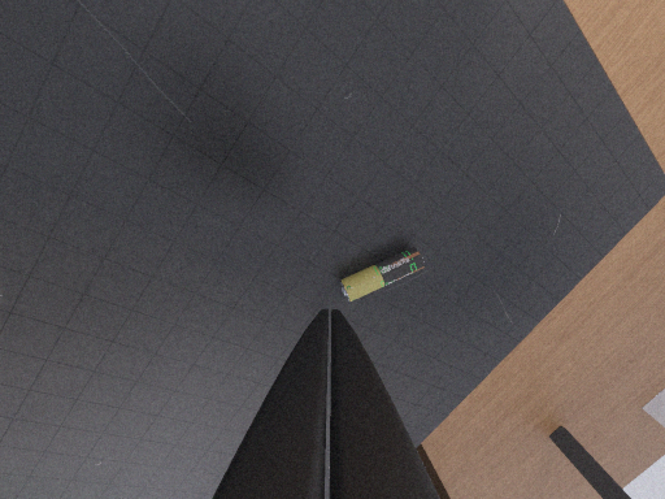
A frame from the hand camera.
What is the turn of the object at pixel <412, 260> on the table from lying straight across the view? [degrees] 19
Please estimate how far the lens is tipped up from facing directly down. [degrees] 33
